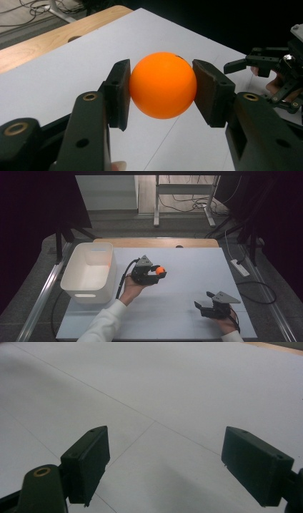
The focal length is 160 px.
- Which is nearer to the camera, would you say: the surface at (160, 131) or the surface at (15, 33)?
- The surface at (160, 131).
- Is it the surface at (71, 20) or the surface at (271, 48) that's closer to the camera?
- The surface at (271, 48).
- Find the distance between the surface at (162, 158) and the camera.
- 22.1 cm.
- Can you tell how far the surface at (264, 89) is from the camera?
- 34.6 cm.
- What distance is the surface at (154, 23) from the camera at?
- 47.8 cm.
